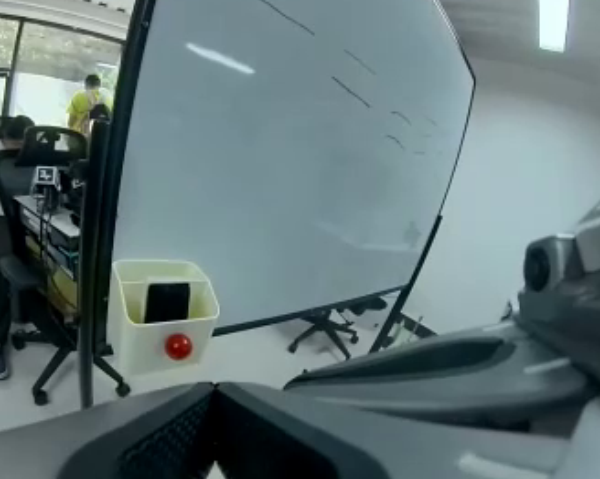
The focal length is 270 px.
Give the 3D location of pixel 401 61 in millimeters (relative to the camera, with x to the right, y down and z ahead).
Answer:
(247, -385, 576)

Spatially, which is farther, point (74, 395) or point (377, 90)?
point (74, 395)

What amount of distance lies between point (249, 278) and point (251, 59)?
0.351 m

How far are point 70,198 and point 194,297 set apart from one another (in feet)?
2.819

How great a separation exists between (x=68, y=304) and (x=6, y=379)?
62.9 centimetres

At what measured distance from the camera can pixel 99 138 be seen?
22.6 centimetres

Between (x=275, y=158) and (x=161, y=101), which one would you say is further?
(x=275, y=158)

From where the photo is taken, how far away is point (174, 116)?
0.290 metres

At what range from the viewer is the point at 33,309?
738mm

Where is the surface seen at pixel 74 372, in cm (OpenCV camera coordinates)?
(-105.1, 68.4, 96.6)

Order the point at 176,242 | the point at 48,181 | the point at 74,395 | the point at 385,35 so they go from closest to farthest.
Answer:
the point at 176,242 → the point at 385,35 → the point at 48,181 → the point at 74,395

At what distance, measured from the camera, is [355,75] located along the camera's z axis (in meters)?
0.484

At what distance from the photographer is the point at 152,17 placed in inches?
8.76

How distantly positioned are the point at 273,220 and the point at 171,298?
0.755ft

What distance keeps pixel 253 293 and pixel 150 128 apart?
1.118ft

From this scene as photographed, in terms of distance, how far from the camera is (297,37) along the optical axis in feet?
1.206

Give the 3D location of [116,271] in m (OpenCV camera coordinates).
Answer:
(-0.221, 0.041, 0.285)

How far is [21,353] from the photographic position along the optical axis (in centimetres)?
85.8

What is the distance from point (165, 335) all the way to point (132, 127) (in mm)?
246

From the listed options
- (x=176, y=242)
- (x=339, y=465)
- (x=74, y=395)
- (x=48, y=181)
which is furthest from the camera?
(x=74, y=395)

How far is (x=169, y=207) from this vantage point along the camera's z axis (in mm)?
331

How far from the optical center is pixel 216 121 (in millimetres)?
333

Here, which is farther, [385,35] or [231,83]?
[385,35]
